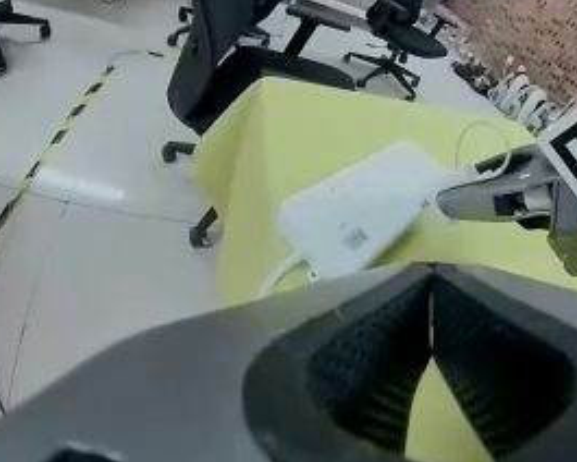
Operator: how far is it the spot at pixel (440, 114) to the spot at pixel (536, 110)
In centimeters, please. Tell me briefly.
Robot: Approximately 253 cm.
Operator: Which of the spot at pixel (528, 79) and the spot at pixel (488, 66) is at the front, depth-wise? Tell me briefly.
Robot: the spot at pixel (528, 79)
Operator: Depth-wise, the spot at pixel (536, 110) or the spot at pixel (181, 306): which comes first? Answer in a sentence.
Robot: The spot at pixel (181, 306) is the nearer one.
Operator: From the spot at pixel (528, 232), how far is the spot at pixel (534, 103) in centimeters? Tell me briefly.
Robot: Roughly 274 cm in a straight line.
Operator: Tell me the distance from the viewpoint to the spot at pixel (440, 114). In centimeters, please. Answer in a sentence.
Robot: The spot at pixel (440, 114) sits about 54 cm away.
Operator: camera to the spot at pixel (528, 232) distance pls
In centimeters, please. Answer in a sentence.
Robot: That's 38 cm.
